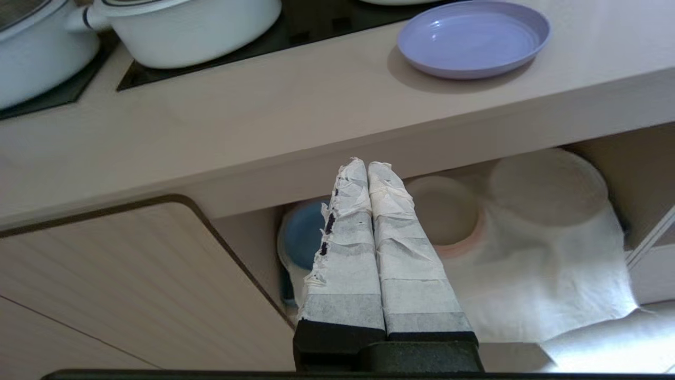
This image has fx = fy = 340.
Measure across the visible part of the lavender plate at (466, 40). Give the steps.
True span ≈ 19.3 cm
Edge pixels: (399, 49), (550, 30)
Apparent span = √((550 - 399)² + (49 - 30)²) = 152 px
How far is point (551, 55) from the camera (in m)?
0.445
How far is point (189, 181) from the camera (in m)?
0.435
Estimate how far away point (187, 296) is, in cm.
62.6
